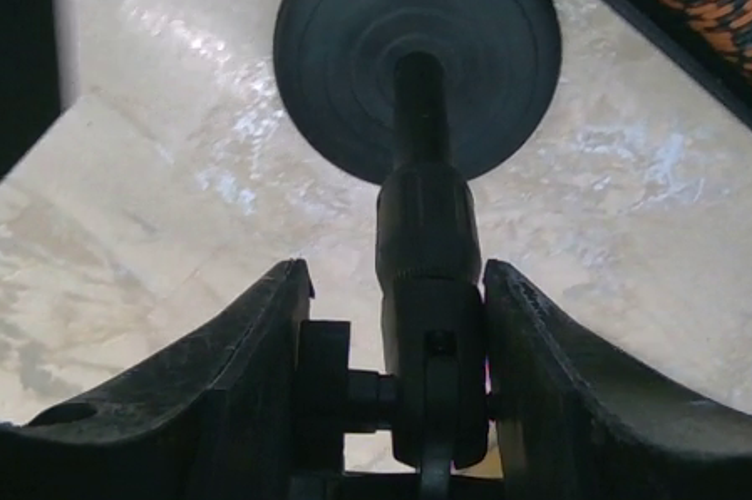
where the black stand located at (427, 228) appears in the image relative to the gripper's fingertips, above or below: above
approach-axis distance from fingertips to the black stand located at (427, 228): 0.7 in
